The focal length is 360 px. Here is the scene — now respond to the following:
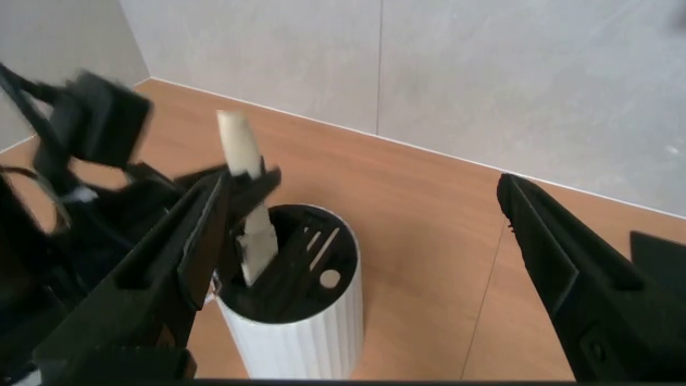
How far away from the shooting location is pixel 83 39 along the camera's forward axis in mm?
901

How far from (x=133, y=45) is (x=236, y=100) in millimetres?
346

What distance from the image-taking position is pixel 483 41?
0.598 metres

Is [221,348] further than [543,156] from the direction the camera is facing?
No

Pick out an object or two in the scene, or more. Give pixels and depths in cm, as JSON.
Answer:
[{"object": "white holder", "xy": [304, 322], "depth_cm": 31.4}]

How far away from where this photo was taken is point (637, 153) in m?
0.594

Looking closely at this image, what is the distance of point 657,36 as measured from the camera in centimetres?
49.0

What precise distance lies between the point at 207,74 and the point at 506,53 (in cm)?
76.4

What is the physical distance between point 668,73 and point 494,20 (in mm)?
256

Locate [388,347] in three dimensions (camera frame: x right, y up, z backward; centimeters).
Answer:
(6.3, -21.3, -48.8)

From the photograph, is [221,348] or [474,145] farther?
[474,145]

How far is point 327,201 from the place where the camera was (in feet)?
2.311

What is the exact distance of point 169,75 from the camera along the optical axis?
1047mm

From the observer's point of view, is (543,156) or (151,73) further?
(151,73)

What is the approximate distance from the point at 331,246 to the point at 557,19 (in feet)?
1.601

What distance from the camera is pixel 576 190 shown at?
27.17 inches

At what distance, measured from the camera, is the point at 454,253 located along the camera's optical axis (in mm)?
600

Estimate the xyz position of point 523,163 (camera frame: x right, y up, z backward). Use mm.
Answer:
(359, 58, -704)
